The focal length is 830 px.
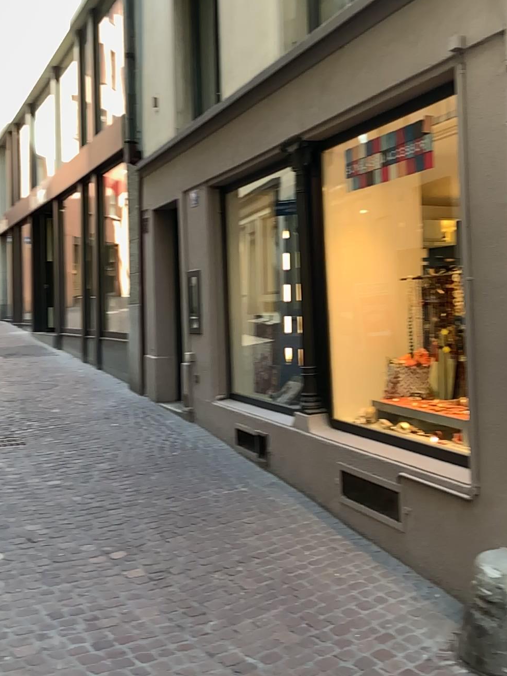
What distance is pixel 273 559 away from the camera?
4.89 metres

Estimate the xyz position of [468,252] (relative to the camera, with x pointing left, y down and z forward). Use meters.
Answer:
(-1.04, -0.42, 3.97)

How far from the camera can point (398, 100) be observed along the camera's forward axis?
477cm

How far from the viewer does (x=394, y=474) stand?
483cm

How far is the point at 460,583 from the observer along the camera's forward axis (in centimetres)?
414

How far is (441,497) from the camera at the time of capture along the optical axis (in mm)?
4377

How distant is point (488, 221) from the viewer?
380cm

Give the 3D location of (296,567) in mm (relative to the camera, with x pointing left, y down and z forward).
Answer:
(-246, 1289, 4748)

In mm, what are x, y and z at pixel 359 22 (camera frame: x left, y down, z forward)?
(-625, -1872, 4811)

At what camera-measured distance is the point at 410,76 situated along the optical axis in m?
4.42

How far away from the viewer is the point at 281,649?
3816 millimetres

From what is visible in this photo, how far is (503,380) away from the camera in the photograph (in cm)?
380
